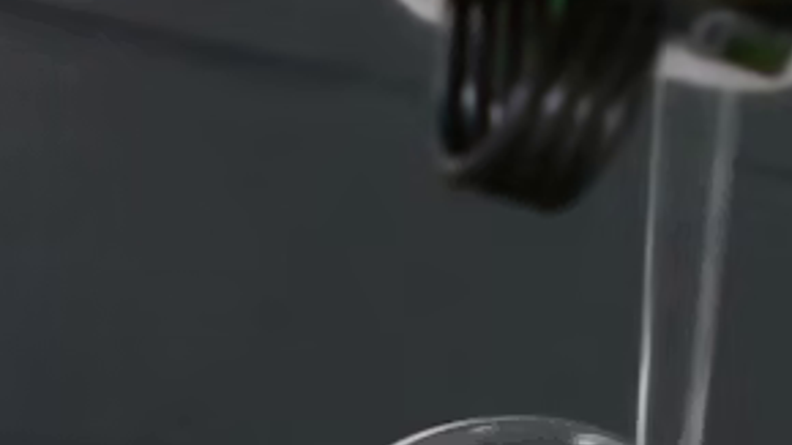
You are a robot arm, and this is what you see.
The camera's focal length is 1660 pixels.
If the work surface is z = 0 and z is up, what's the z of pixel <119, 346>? Around 0 mm
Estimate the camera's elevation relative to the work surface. Around 289 mm
